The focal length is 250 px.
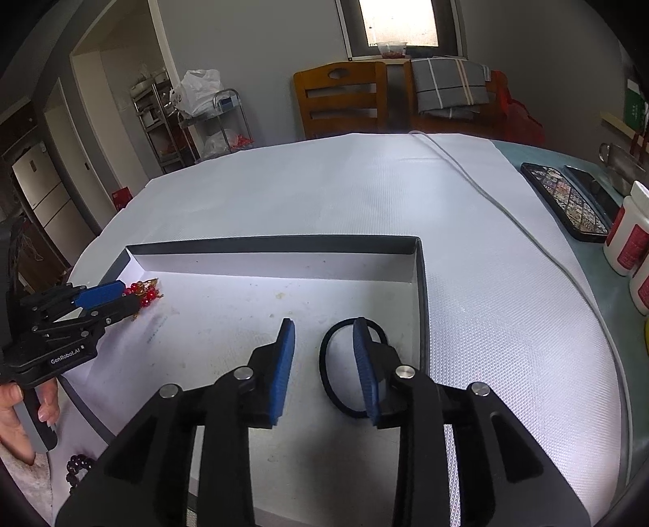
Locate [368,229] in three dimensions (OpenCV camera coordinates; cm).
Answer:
(4.1, -3.2, 21.7)

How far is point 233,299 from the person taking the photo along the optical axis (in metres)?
0.19

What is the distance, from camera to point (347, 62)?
76.5 centimetres

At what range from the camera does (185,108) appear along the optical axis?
0.82 metres

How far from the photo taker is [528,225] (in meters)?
0.18

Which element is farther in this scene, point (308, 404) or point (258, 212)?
point (258, 212)

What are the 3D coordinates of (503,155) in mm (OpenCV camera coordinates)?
(284, -172, 283)

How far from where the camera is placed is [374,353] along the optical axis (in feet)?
0.29

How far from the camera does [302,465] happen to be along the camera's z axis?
9.8 centimetres

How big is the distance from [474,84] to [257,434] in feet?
3.59

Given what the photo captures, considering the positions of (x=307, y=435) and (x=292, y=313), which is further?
(x=292, y=313)

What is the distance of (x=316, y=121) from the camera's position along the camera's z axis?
984 millimetres

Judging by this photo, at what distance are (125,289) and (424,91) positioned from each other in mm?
1031

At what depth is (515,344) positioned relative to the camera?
117 millimetres

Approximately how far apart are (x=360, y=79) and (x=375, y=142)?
70.3 centimetres

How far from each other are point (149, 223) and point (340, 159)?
32.5 cm

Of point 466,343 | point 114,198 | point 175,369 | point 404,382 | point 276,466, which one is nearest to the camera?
point 404,382

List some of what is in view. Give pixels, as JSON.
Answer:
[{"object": "dark bead bracelet", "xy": [77, 470]}, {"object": "black hair tie", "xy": [321, 365]}, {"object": "grey cable", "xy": [506, 212]}]
